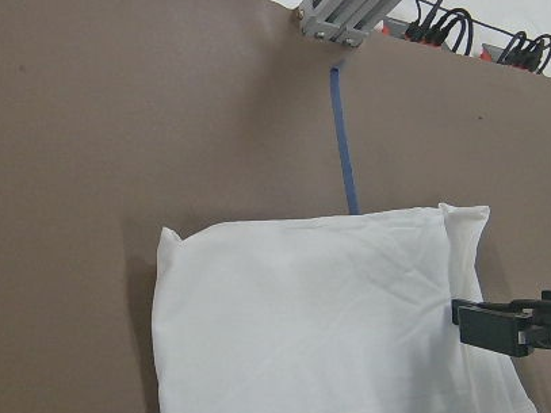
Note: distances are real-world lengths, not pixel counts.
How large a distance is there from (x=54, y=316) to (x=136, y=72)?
202 mm

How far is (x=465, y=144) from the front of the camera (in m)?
0.649

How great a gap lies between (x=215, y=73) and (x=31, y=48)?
0.489ft

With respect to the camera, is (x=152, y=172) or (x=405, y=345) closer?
(x=152, y=172)

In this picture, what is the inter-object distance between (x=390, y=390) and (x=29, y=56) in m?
0.368

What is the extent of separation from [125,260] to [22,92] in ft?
0.458

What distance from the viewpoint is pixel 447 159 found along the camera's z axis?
628mm

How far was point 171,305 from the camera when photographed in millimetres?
421

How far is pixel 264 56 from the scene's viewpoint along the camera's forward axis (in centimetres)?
55.8

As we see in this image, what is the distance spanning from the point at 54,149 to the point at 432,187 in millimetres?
348

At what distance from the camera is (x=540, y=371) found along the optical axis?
58.1 centimetres

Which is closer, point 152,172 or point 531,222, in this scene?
point 152,172

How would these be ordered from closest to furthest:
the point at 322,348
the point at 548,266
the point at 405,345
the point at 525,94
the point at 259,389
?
the point at 259,389 → the point at 322,348 → the point at 405,345 → the point at 548,266 → the point at 525,94

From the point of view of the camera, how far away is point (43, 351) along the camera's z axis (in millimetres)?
378

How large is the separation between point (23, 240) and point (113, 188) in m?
0.073

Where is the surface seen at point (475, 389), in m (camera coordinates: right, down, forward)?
(0.164, 0.150, 0.531)

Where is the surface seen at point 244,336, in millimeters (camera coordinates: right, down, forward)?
(-22, 92, 446)

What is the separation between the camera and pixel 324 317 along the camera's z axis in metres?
0.485

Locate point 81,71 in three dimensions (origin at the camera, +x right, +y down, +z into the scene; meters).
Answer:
(-0.145, -0.102, 0.463)

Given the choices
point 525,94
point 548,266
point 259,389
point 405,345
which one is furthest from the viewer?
point 525,94

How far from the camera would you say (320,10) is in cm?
56.4

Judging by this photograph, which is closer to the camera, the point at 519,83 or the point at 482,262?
the point at 482,262

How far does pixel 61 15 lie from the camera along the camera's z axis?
18.55 inches
